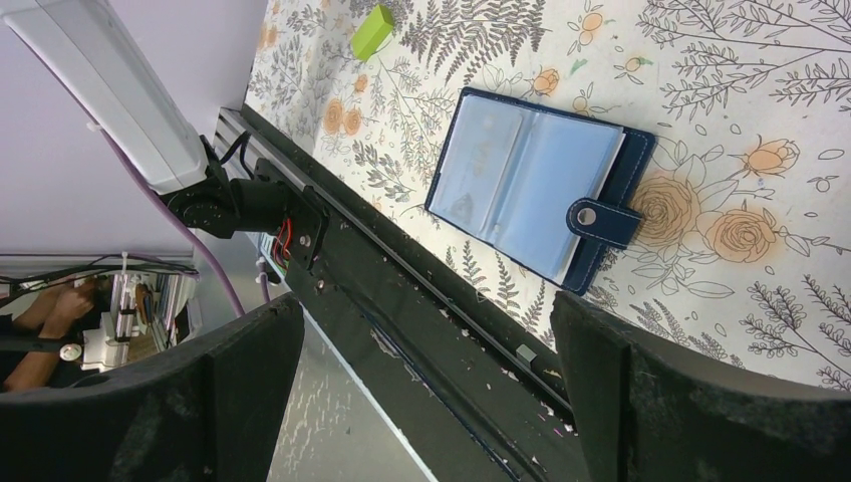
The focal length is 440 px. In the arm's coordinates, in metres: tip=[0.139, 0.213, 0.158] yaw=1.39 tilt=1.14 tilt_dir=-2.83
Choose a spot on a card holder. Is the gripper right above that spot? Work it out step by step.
Card holder: at (586, 225)
Where the gripper would land: (616, 285)
Error right in the image ≈ -0.002 m
Error up in the image ≈ 0.034 m
Image right, in the arm's axes = (cos(yaw), sin(yaw)) = (cos(1.39), sin(1.39)) = (0.180, 0.984)
Image up, in the arm's axes = (-sin(yaw), cos(yaw)) = (-0.984, 0.180)
Move = error right × image right + error up × image up = -0.002 × (0.180, 0.984) + 0.034 × (-0.984, 0.180) = (-0.034, 0.004) m
Target = tip + move = (0.139, 0.213) + (-0.034, 0.004) = (0.105, 0.217) m
Distance to move = √((-0.034)² + 0.004²) = 0.034 m
Lined up (within 0.02 m)? 0.034 ≥ 0.02, so no
